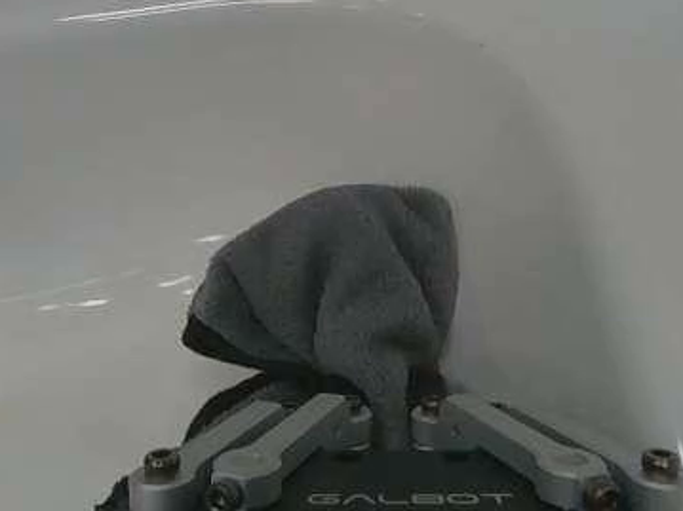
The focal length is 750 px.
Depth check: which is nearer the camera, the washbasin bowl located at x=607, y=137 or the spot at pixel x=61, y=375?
washbasin bowl located at x=607, y=137

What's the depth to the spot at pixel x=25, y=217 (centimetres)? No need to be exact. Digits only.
30

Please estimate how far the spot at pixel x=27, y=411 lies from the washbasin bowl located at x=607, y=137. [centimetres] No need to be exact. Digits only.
24

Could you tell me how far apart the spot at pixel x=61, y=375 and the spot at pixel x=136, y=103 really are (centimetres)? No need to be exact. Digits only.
12

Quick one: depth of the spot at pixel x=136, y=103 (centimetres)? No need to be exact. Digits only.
27

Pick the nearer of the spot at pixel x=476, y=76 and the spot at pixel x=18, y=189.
spot at pixel x=476, y=76

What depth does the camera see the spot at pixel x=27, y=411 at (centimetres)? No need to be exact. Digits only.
30

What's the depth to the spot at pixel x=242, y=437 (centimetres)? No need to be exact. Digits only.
14

